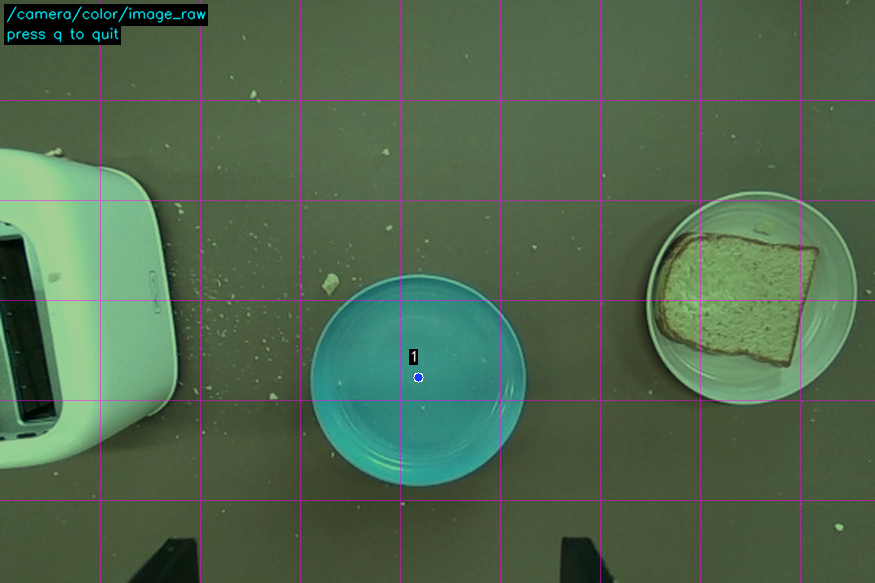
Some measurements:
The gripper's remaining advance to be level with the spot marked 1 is 16.5 inches.
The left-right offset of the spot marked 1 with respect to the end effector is 0.3 inches to the right.
